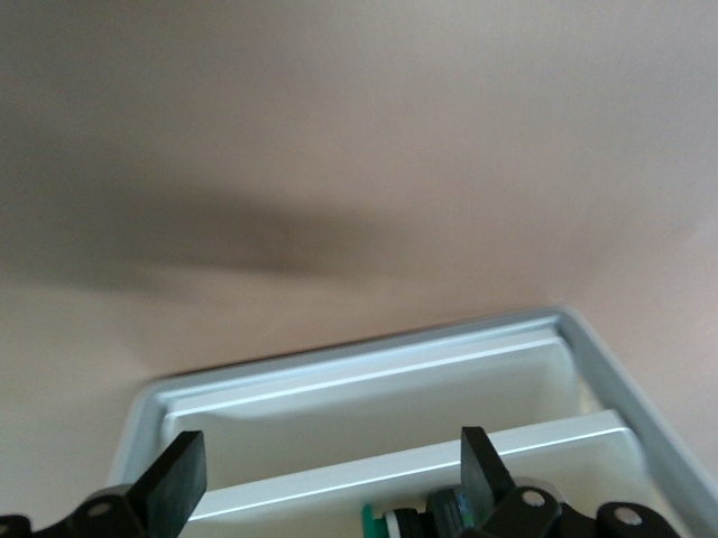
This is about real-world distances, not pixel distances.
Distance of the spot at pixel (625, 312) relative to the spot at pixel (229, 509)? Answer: 0.275 m
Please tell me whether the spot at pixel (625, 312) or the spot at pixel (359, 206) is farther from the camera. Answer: the spot at pixel (625, 312)
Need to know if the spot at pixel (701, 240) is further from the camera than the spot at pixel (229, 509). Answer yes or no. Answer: yes
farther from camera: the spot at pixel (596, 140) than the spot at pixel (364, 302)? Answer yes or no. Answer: no
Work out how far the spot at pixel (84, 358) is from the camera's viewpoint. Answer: 0.256 m
